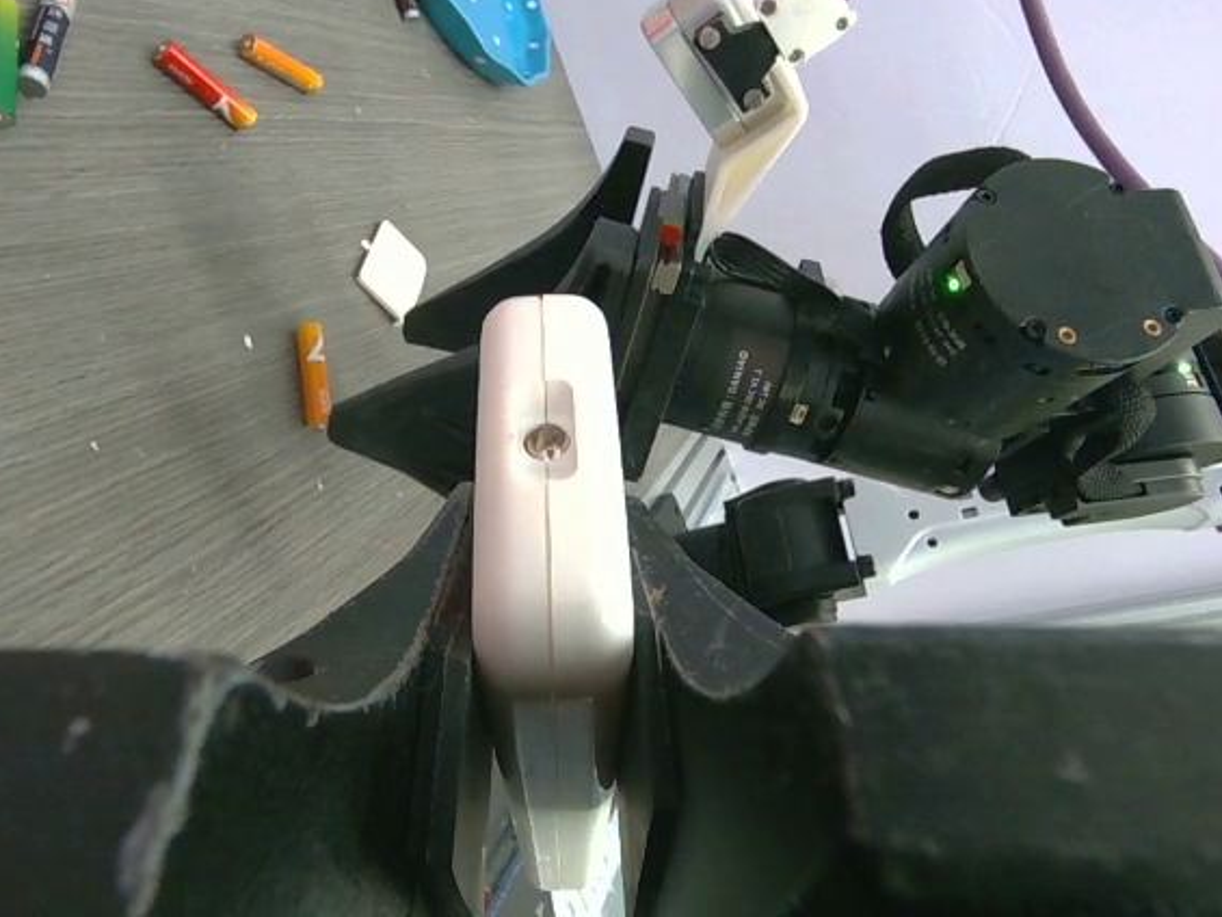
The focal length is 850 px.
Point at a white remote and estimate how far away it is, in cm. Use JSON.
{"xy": [552, 554], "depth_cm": 8.4}
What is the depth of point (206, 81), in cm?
32.9
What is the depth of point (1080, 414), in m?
0.26
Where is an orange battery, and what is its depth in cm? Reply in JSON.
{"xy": [254, 50], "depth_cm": 36.3}
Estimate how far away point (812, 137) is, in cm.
75.2
